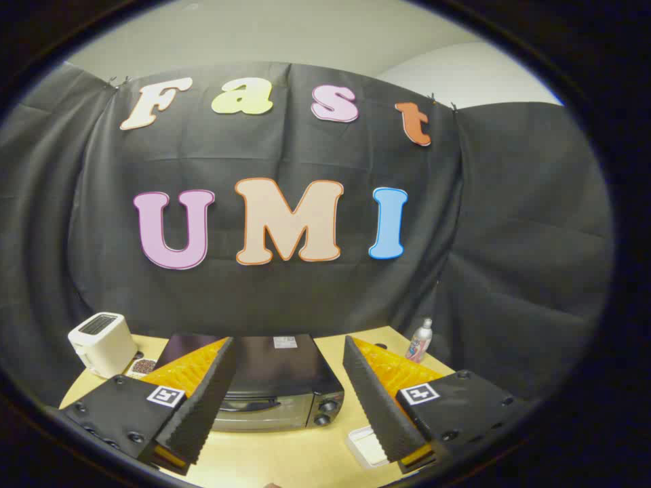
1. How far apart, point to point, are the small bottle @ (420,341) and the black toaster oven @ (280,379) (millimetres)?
Roughly 473 mm in a straight line.
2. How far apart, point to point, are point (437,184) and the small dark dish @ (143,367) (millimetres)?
Roughly 1350 mm in a straight line.
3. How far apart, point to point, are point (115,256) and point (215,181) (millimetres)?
Roughly 490 mm in a straight line.
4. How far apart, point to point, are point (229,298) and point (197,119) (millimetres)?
Roughly 735 mm in a straight line.
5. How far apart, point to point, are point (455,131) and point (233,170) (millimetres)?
Roughly 1098 mm in a straight line.
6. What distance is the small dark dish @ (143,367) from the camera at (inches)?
14.9 in.
